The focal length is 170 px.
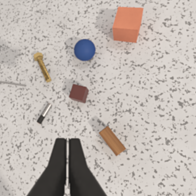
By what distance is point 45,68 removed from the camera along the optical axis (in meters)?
0.347

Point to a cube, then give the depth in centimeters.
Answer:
(79, 93), 31.0 centimeters

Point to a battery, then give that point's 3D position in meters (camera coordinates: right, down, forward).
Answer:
(44, 113), at (-0.107, 0.031, 0.328)

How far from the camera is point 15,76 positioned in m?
0.369

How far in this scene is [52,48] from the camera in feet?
1.216

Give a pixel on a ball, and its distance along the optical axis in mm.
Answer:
[84, 50], 314 mm

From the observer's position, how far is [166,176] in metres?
0.291

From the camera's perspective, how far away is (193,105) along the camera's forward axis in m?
0.309

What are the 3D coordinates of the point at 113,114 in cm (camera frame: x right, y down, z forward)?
(2.5, 3.0, 32.1)

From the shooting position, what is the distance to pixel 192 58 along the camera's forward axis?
12.84 inches

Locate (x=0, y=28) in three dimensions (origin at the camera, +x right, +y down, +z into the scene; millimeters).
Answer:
(-257, -184, 408)

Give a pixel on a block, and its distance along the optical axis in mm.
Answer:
[112,141], 285 mm

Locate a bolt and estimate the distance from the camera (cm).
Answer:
[42, 65], 34.9 cm

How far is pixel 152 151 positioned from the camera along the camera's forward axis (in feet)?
0.986

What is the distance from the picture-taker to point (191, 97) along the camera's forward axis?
31.2 centimetres
